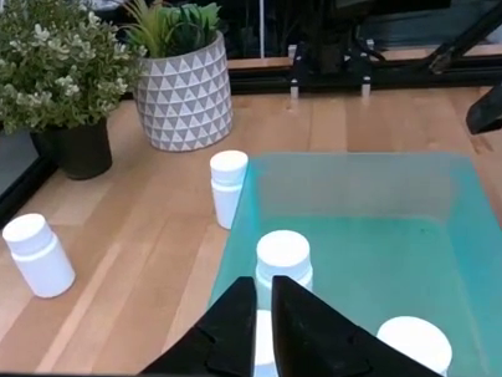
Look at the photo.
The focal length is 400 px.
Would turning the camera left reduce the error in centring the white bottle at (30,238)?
Yes
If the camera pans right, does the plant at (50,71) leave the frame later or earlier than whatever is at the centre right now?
Earlier
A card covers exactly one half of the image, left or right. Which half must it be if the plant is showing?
Right
